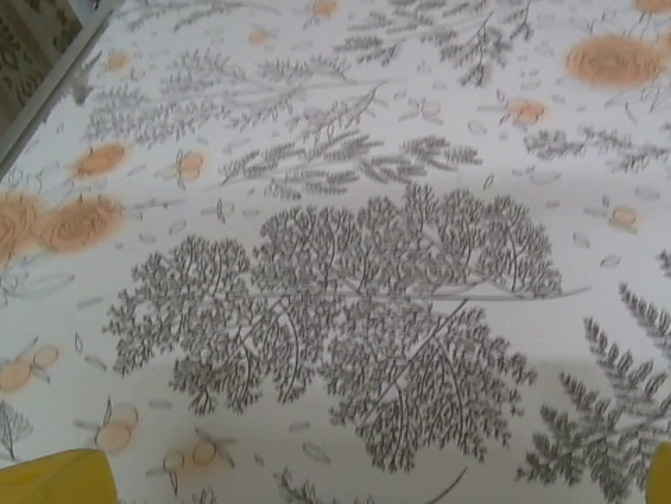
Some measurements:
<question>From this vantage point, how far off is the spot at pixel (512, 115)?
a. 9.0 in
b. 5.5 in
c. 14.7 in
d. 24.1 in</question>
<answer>a</answer>
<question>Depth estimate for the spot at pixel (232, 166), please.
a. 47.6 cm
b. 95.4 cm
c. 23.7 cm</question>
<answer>c</answer>
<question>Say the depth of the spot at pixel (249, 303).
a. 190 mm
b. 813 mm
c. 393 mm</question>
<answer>a</answer>
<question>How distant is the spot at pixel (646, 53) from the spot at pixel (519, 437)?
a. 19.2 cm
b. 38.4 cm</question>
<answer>a</answer>
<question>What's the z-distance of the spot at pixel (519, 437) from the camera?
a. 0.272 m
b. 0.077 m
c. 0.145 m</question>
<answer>c</answer>
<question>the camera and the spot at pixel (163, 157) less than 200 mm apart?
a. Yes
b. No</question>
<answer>b</answer>
